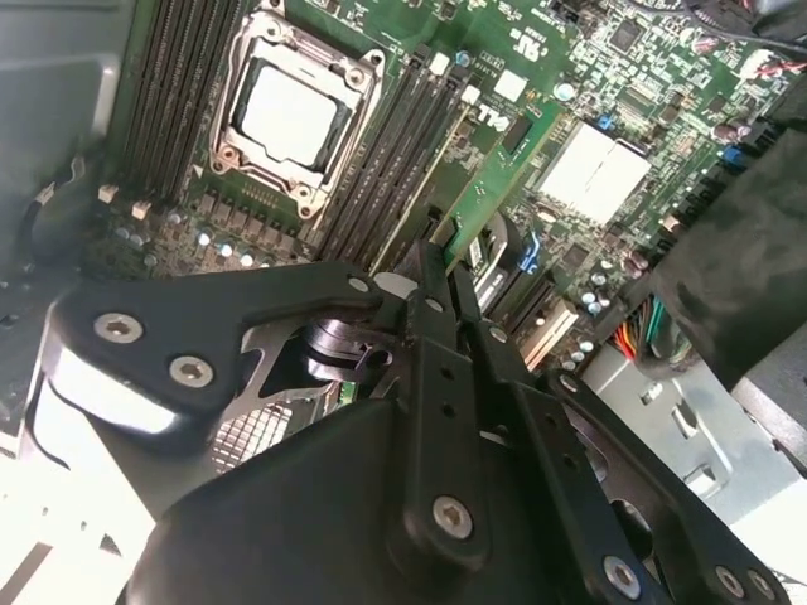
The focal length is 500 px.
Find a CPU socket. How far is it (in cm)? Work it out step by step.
Pixel: (298, 103)
Endpoints: (253, 177), (321, 42)
Size in pixels = √((321 − 253)² + (177 − 42)²) = 151 px
True size ≈ 8.2 cm
Distance from the camera = focal length × true size / size in pixels = 500 × 8.2 / 151 = 27.2 cm
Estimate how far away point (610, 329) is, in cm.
29.7
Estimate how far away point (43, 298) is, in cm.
27.0
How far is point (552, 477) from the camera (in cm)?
8.0
